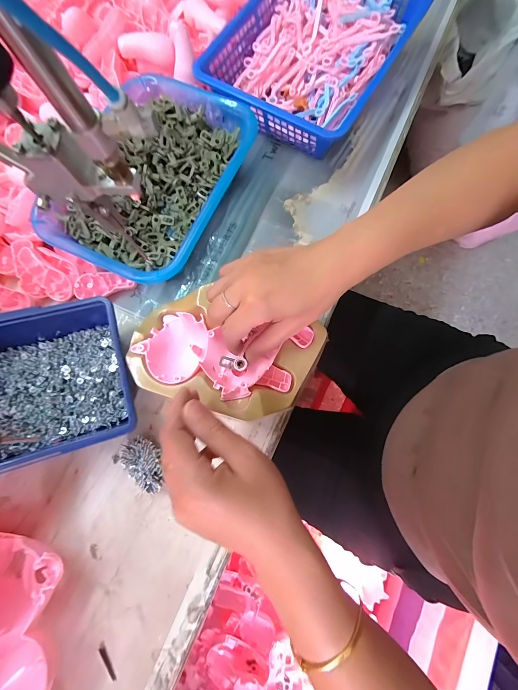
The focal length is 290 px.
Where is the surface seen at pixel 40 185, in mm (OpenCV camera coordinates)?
(-113, -83, 149)

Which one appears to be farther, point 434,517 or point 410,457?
point 410,457

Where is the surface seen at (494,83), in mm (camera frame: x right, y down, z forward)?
(664, -740, 813)

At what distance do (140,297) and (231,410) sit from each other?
0.617ft

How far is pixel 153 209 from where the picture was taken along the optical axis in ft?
1.208

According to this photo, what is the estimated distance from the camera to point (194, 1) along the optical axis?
38.3cm

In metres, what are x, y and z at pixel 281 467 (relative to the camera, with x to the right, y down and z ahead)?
(0.035, 0.185, 0.434)

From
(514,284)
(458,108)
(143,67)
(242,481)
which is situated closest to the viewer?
(242,481)

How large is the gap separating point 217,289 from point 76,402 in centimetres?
20.1

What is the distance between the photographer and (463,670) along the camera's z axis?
529mm

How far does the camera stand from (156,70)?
37.8cm

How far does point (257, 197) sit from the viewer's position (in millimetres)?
383

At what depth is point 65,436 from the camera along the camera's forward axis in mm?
292

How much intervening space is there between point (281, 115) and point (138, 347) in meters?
0.319

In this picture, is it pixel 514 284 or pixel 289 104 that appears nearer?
pixel 289 104

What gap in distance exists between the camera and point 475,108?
86.2cm

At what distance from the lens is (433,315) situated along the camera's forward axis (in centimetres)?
111.0

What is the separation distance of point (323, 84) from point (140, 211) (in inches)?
12.04

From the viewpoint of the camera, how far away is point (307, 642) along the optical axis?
0.193 metres

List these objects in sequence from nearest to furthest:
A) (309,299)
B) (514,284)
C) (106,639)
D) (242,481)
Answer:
(242,481) < (309,299) < (106,639) < (514,284)

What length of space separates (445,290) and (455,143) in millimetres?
482

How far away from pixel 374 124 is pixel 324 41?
12.4 centimetres

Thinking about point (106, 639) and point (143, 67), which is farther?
point (143, 67)
